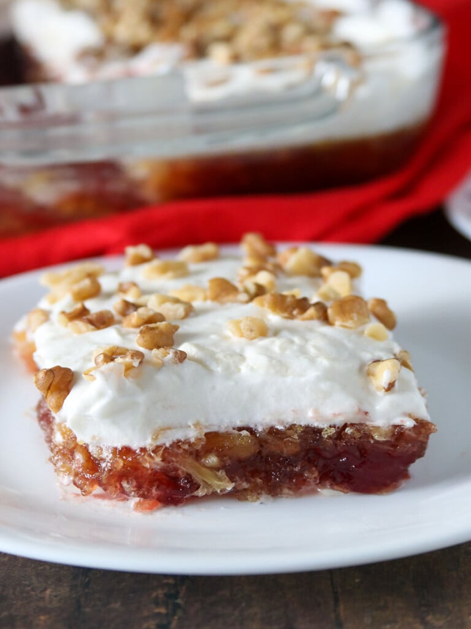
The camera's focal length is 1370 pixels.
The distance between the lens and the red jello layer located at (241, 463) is 26 centimeters.
